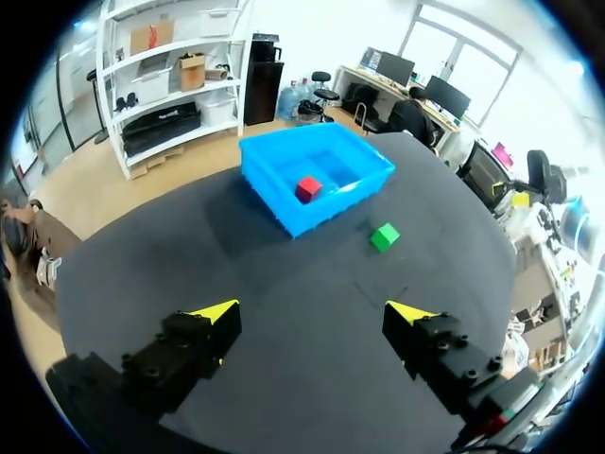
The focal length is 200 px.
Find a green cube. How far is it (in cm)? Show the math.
Pixel: (383, 238)
Endpoints: (374, 247), (393, 228)
Apparent span = sqrt((393 - 374)^2 + (247 - 228)^2) = 27 px
True span ≈ 4.2 cm
Depth = focal length * true span / apparent span = 200 * 4.2 / 27 = 31.1 cm
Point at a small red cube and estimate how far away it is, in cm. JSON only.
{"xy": [307, 188], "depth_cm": 29.5}
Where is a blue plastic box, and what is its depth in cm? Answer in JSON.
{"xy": [324, 151], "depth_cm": 41.7}
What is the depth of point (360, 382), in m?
0.182
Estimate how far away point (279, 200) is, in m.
0.258
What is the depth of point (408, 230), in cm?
34.7
